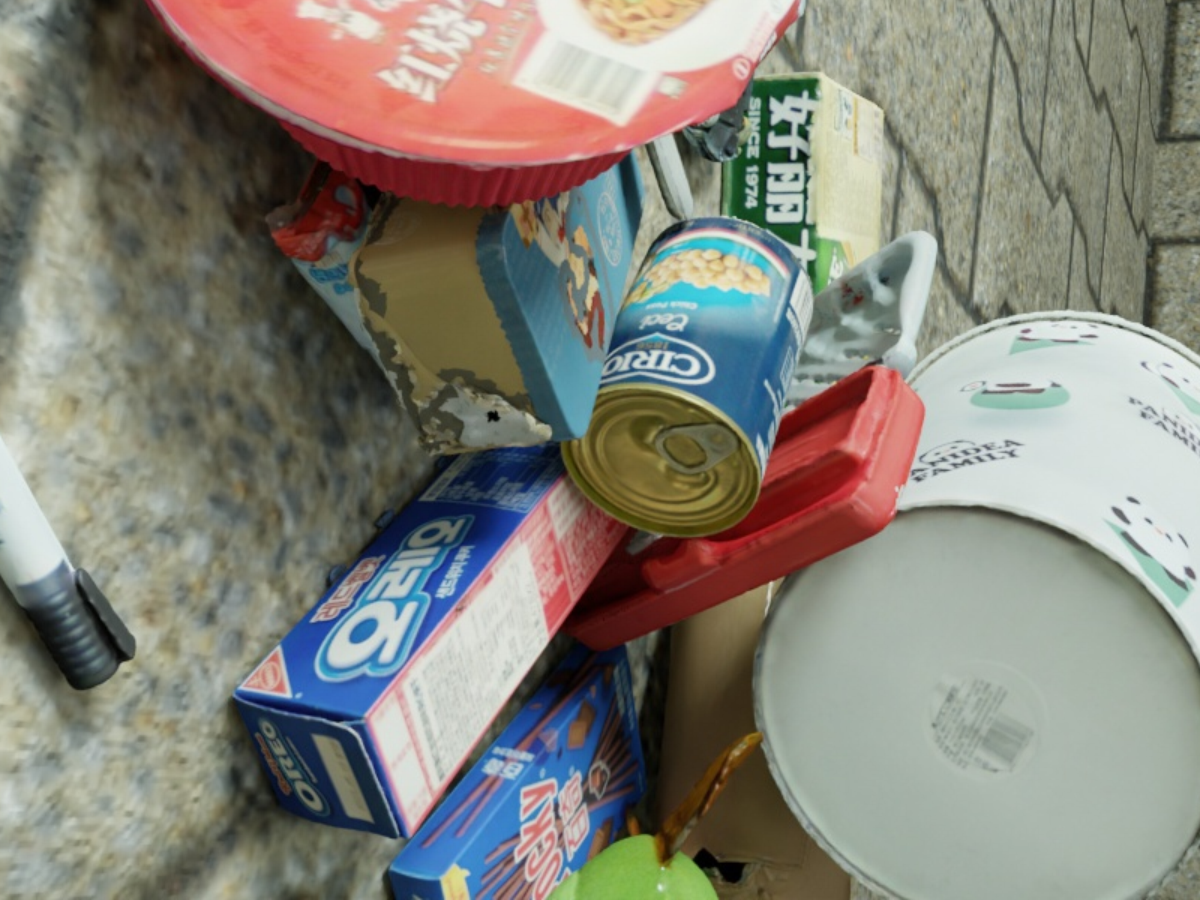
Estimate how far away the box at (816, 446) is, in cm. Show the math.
Edges: (931, 234), (602, 647)
Physical size ≈ 23.0 cm
Size in pixels = √((931 − 602)² + (647 − 234)²) = 528 px
Focal length ≈ 1380 px
Distance from the camera = focal length × physical size ÷ size in pixels = 1380 × 23.0 ÷ 528 = 60.1 cm
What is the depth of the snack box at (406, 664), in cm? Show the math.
Edges: (576, 486), (280, 805)
Physical size ≈ 16.2 cm
Size in pixels = √((576 − 280)² + (805 − 486)²) = 435 px
Distance from the camera = focal length × physical size ÷ size in pixels = 1380 × 16.2 ÷ 435 = 51.4 cm
